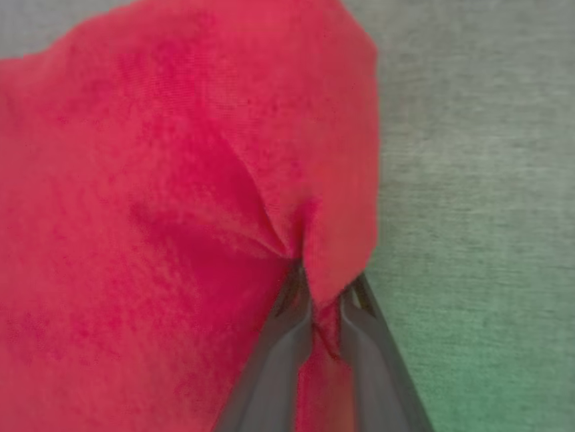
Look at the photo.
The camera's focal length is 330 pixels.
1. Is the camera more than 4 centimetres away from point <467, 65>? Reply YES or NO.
YES
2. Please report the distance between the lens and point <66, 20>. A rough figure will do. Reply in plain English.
Looking through the camera, point <66, 20> is about 12 centimetres away.
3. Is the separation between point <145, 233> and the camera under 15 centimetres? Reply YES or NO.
YES
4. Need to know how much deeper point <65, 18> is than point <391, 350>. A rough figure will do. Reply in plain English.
Relative to the camera, point <65, 18> is deeper than point <391, 350> by 5 centimetres.
